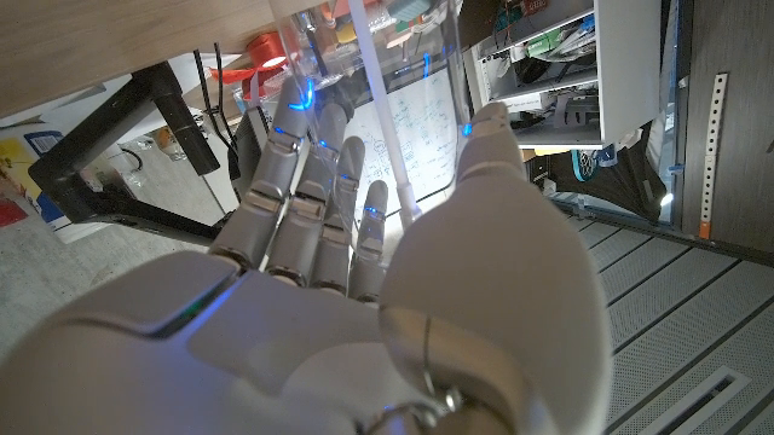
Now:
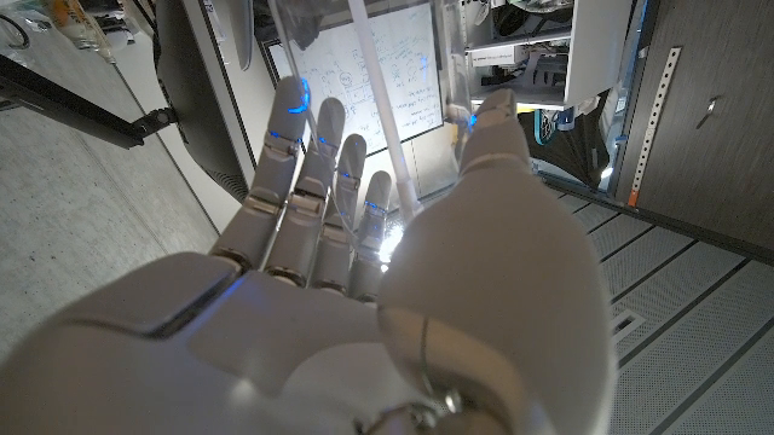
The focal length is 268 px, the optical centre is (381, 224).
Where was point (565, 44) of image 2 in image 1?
[593, 86]
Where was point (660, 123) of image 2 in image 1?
[721, 149]
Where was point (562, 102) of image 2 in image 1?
[600, 139]
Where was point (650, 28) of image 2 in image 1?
[686, 58]
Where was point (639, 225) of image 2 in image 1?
[719, 260]
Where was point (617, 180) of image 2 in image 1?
[681, 211]
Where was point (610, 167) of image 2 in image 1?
[668, 198]
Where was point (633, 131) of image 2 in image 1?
[688, 159]
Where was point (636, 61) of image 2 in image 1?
[677, 90]
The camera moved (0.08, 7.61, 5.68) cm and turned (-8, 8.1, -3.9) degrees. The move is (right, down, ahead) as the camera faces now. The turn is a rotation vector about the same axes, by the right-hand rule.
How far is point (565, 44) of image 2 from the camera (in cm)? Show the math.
Same point in image 1: (593, 86)
Lens distortion: small, but non-square pixels can throw off triangulation
Depth by eye ≈ 150.0 cm
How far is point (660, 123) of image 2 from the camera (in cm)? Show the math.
Same point in image 1: (721, 149)
Lens distortion: small, but non-square pixels can throw off triangulation
Depth by eye ≈ 153.5 cm
